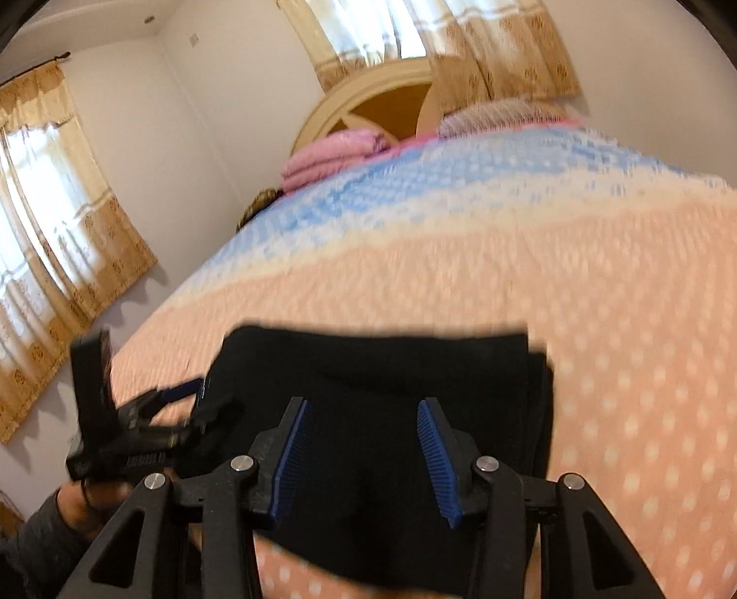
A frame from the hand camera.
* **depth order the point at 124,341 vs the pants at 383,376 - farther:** point at 124,341
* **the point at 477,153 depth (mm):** 805
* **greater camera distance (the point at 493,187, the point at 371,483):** point at 493,187
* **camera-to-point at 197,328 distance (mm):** 535
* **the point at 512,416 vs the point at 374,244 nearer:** point at 512,416
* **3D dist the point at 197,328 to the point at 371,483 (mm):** 527
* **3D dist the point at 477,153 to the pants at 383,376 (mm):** 858
